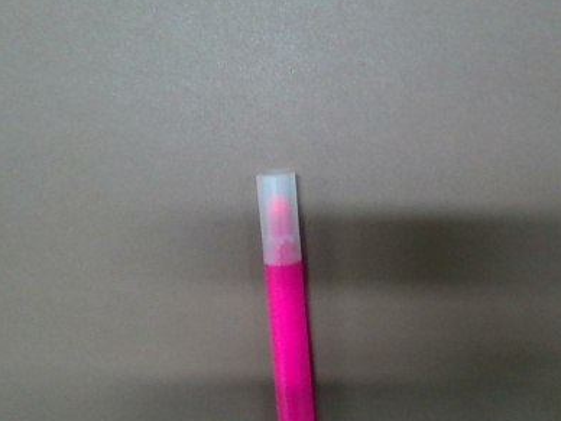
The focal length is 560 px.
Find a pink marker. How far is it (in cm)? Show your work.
Position in the image: (292, 343)
Edges: (270, 328), (310, 325)
Size in pixels = sqrt((310 - 270)^2 + (328 - 325)^2) = 40 px
True size ≈ 1.7 cm
Distance from the camera = focal length * true size / size in pixels = 560 * 1.7 / 40 = 23.8 cm
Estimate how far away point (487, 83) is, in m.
0.211
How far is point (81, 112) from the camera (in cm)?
22.0
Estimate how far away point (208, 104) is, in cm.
21.7
